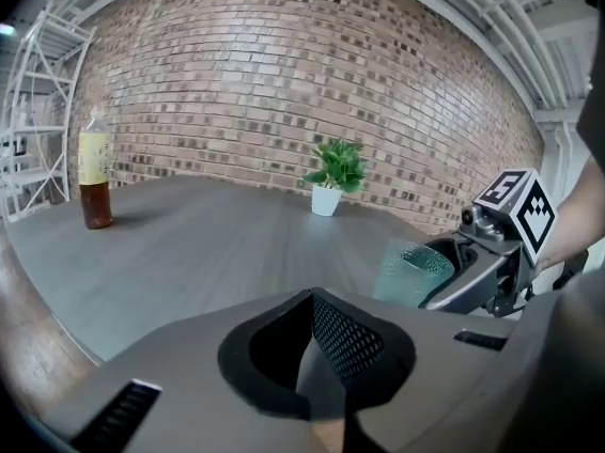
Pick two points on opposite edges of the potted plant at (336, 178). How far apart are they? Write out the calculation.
Real size ≈ 16.3 cm
Edges: (314, 172), (361, 186)
Apparent size = √((361 − 314)² + (186 − 172)²) = 49 px
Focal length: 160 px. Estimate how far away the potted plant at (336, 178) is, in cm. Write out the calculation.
Distance from the camera = focal length × real size / apparent size = 160 × 16.3 / 49 = 53.2 cm
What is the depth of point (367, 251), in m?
0.359
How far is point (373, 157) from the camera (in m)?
0.811
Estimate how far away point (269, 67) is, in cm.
62.8
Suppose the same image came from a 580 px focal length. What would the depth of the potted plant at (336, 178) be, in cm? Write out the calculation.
Distance from the camera = focal length × real size / apparent size = 580 × 16.3 / 49 = 192.9 cm
